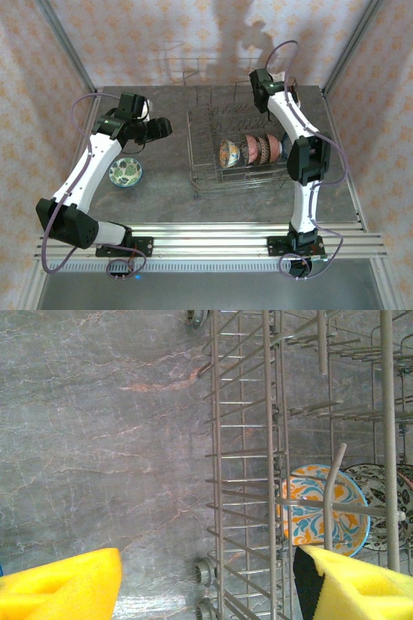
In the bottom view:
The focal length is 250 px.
how much do we shift the wrist sideways to center the fingers on the orange-and-teal bowl seen at x=310, y=514
Say it as you would aloud.
Answer: Fifteen centimetres right.
Forward distance along the tool axis, fingertips to the orange-and-teal bowl seen at x=310, y=514? Say it as you would aloud.
Answer: Twenty-four centimetres.
